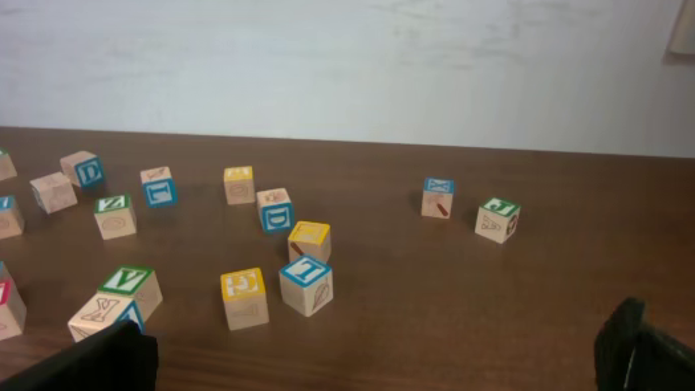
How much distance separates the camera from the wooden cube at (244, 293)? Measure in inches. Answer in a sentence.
The wooden cube at (244, 293) has a depth from the camera of 12.5 inches.
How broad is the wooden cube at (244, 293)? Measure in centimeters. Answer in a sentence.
The physical width of the wooden cube at (244, 293) comes out to 2.8 centimeters.
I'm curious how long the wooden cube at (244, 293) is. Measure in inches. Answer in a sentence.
The estimate for the length of the wooden cube at (244, 293) is 1.6 inches.
